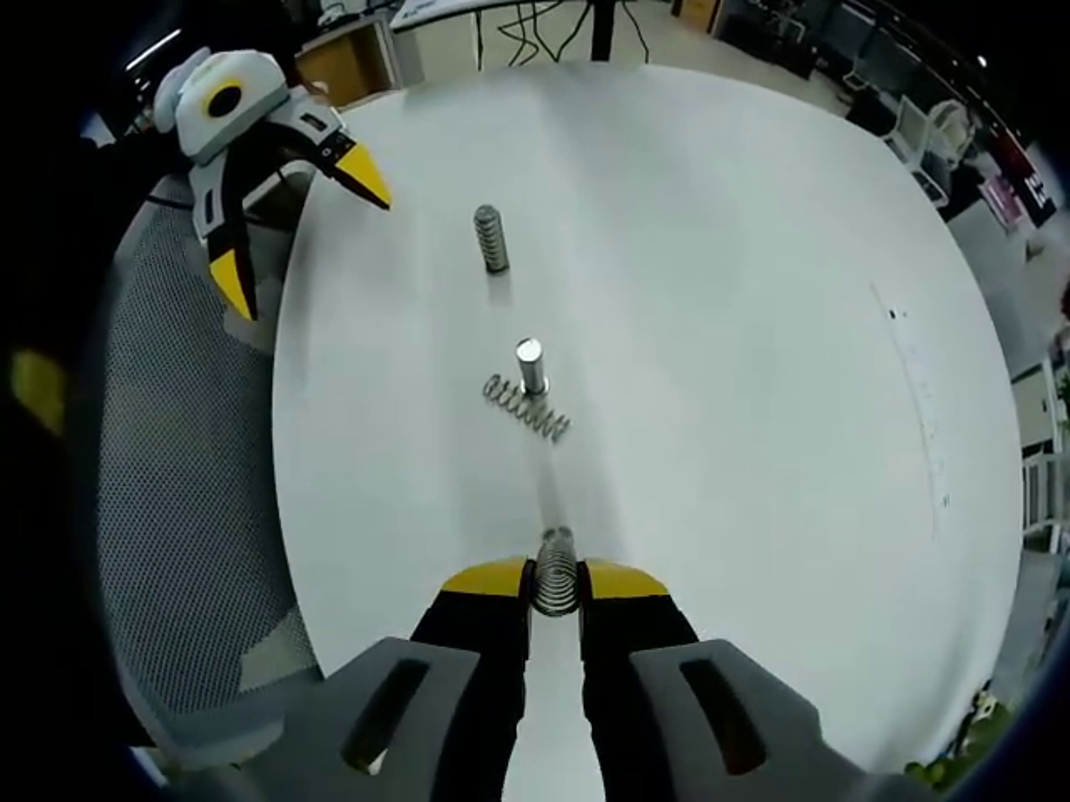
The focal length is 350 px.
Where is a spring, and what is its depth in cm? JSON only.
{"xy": [529, 410], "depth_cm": 20.9}
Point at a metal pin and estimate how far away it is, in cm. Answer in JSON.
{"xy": [489, 221], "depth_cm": 18.1}
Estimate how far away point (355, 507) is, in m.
0.195
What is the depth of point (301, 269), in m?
0.242
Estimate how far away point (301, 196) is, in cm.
27.1
